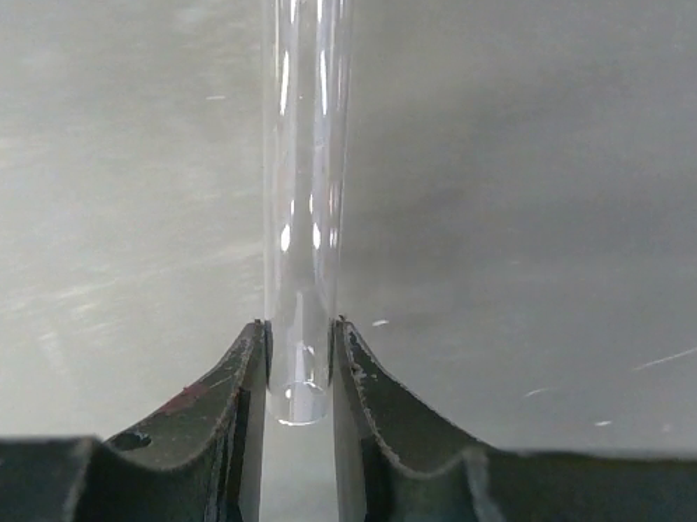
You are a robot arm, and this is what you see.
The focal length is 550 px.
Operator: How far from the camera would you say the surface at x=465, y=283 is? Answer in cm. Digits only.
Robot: 16.5
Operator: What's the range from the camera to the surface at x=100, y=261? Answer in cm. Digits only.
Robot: 17.7
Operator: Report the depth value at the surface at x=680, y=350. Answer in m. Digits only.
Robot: 0.167
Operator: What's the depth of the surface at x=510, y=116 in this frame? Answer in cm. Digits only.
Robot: 14.5
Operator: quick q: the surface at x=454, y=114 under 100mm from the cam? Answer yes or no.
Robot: No.
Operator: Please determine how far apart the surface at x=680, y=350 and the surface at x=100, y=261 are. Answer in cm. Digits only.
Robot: 18.3
